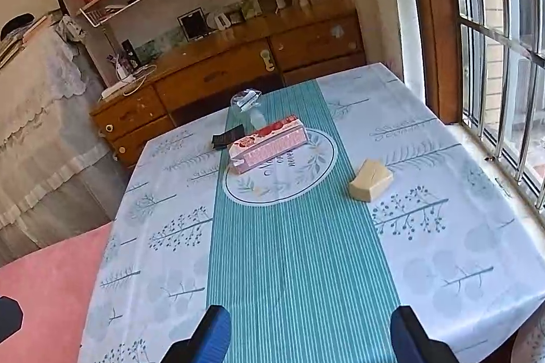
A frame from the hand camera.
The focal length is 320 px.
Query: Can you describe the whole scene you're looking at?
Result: I'm looking at a table in a room, with a few small items on it, including a pink and red box and a pale beige block. Behind it is a wooden chest of drawers with various things on top, and there's a window with metal bars on the right.
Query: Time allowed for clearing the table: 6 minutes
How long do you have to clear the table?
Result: I have 6 minutes to clear the table.
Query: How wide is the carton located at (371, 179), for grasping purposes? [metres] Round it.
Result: 0.04
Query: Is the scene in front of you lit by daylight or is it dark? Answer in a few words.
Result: Lit by daylight
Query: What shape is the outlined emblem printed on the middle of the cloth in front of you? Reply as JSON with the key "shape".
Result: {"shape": "oval"}
